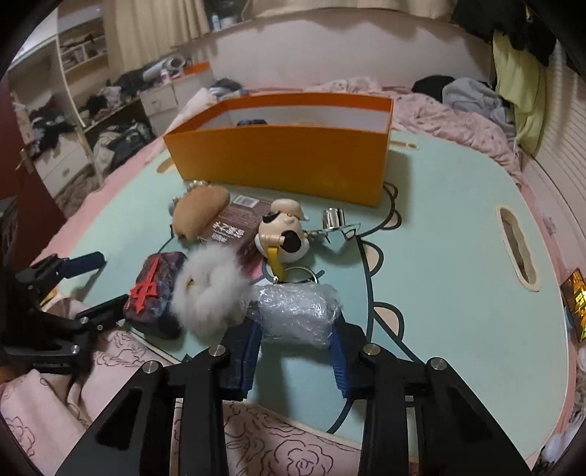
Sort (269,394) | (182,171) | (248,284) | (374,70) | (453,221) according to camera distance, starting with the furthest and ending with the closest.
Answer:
(374,70) → (182,171) → (453,221) → (248,284) → (269,394)

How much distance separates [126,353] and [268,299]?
10.6 centimetres

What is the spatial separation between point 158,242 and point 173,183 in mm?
111

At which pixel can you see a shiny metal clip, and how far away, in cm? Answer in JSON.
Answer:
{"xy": [333, 219], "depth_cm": 14.7}

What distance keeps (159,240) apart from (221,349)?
0.523ft

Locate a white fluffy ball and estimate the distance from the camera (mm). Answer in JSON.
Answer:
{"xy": [208, 289], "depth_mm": 119}

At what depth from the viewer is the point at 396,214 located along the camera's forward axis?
173 mm

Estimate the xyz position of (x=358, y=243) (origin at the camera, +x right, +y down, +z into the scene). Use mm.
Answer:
(47, -4, 159)

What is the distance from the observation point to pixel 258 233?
0.141 m

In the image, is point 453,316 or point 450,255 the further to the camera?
point 450,255

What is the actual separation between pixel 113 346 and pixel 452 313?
22.6 centimetres

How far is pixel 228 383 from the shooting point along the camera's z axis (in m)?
0.066

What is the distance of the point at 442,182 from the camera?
194mm

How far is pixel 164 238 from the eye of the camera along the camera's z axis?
19.2 centimetres

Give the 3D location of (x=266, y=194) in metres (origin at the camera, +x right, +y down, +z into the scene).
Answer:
(-0.024, -0.051, 0.207)

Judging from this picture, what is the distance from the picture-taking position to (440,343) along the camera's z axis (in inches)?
4.08

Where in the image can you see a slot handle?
(516,249)

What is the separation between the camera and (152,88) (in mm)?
1078

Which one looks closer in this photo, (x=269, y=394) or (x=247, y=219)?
(x=269, y=394)

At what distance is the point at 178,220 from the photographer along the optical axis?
16.4 cm
